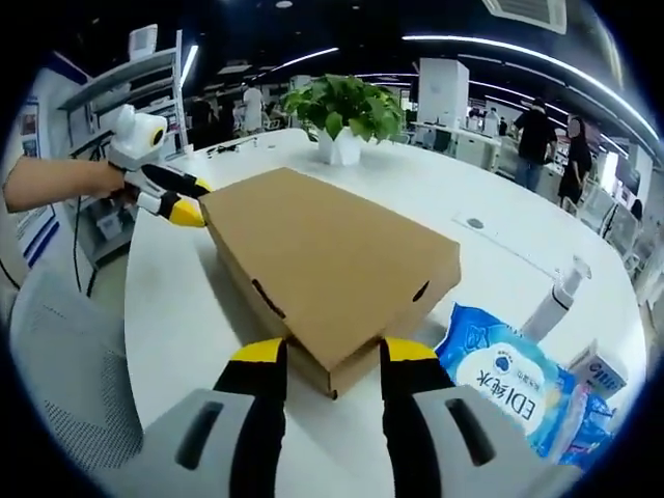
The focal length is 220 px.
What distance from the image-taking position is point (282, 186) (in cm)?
24.8

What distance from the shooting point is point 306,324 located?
0.362 feet

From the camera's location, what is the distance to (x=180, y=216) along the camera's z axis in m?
0.214

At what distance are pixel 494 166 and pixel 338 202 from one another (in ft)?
10.071

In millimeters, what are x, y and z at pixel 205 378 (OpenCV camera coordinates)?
(-122, 129, 156)

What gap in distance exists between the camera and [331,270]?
5.55 inches

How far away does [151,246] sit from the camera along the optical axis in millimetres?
330

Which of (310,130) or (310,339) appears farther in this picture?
(310,130)

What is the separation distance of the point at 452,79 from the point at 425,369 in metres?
5.717

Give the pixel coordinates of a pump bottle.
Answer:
[555,296]

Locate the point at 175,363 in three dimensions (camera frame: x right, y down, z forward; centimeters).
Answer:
(-16.6, 12.5, 16.1)

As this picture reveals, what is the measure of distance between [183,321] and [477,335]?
31.6 cm

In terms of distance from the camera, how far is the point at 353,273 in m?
0.139

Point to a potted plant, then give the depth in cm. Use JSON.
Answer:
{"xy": [342, 114], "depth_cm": 52.3}

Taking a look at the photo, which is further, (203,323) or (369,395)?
(203,323)

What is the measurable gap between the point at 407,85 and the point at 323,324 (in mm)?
6288

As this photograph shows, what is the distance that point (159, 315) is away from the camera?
0.207 meters

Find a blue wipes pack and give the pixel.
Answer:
(508, 389)

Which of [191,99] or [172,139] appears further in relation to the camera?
[191,99]

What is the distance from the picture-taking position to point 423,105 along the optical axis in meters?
4.133

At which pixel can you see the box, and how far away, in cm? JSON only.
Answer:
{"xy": [323, 259], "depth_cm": 14.9}
